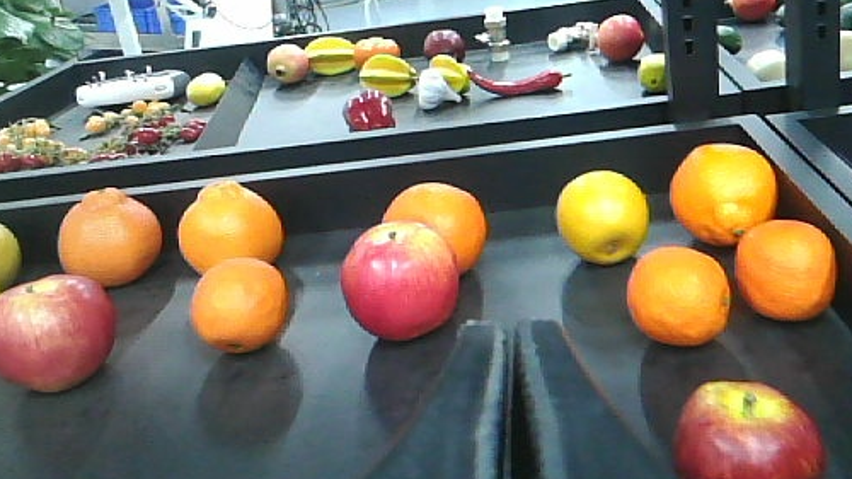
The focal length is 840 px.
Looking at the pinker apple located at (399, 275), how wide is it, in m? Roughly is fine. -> Around 0.09 meters.
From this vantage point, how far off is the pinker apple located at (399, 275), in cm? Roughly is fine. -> Around 65 centimeters.
